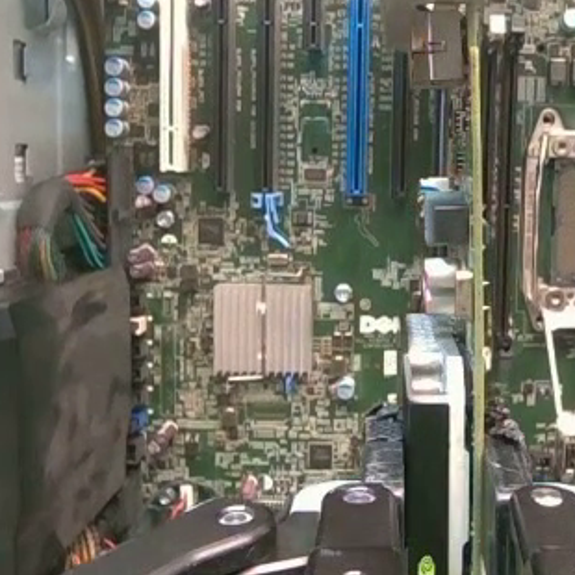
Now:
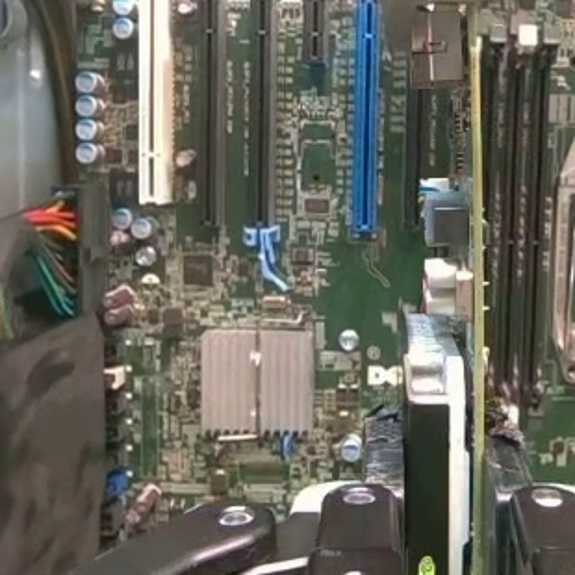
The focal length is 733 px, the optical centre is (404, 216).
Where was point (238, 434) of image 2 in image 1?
[246, 376]
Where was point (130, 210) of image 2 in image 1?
[152, 178]
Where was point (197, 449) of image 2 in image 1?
[210, 389]
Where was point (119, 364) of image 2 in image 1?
[142, 314]
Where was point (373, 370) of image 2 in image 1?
[365, 319]
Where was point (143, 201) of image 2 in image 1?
[164, 169]
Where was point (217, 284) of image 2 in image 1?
[228, 244]
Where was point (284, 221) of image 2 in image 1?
[287, 188]
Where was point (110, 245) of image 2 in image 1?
[134, 209]
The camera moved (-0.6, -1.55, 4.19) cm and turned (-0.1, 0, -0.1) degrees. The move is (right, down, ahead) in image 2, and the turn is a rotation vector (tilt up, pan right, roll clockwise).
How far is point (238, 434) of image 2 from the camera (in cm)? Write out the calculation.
In image 1: (246, 376)
Lens distortion: small
Without the rotation = (246, 376) rotated by (0.1, 0, 0.1) degrees = (246, 374)
Disparity in y = 374 - 434 = -60 px
Pixels from centre = 374 - 216 = 158 px
Depth = (focal length * move down - pixels from centre * move ahead) / disparity = (733 * (-1.55) - 158 * 4.19) / (-60) = (-1136.15 - 662.02) / (-60) = -1798.17 / (-60) = 30.0 cm
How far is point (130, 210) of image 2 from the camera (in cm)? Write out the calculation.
In image 1: (152, 178)
Lens distortion: small
Without the rotation = (152, 178) rotated by (0.1, 0, 0.1) degrees = (152, 176)
Disparity in y = 176 - 210 = -34 px
Pixels from centre = 176 - 216 = -40 px
Depth = (focal length * move down - pixels from centre * move ahead) / disparity = (733 * (-1.55) - (-40) * 4.19) / (-34) = (-1136.15 - (-167.6)) / (-34) = -968.55 / (-34) = 28.5 cm
